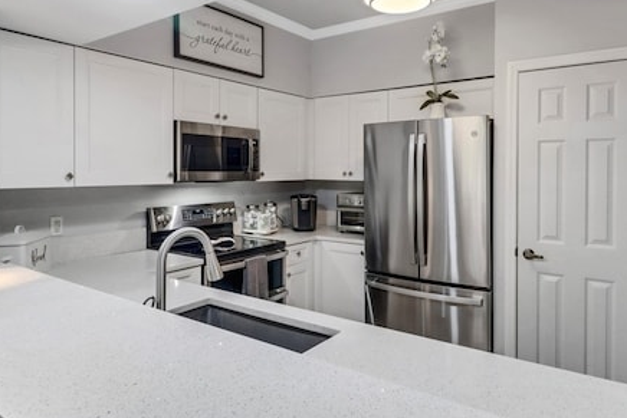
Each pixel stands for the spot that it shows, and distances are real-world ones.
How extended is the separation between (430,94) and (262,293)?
188 cm

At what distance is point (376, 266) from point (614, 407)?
2.01 meters

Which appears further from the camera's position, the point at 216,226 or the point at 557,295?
the point at 216,226

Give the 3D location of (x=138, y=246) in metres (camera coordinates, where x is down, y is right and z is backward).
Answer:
(0.24, -1.15, -2.93)

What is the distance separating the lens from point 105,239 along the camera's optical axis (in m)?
2.75

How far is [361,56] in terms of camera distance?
3.63 m

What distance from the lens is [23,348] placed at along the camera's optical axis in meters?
1.04

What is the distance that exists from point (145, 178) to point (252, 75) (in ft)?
4.02

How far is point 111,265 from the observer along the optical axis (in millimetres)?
2518

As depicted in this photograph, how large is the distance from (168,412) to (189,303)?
107 cm

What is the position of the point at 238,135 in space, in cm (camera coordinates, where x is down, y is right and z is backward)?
(-55, -55, -319)

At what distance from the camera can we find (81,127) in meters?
2.37

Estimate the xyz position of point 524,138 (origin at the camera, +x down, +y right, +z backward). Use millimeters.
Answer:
(-416, 1242, -2438)

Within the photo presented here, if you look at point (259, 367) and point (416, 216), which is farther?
point (416, 216)

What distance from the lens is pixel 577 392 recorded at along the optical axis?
1013 mm

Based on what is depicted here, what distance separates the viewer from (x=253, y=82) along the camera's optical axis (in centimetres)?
338

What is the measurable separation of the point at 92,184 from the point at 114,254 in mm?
532

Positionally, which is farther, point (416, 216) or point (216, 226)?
point (216, 226)

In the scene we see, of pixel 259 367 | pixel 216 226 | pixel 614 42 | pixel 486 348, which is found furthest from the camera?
pixel 216 226

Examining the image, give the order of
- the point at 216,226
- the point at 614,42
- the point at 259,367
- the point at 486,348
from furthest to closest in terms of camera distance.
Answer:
the point at 216,226 > the point at 486,348 > the point at 614,42 > the point at 259,367

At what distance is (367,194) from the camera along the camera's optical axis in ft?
9.65

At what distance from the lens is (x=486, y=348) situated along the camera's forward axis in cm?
255

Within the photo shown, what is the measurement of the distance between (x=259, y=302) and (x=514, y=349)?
166 centimetres
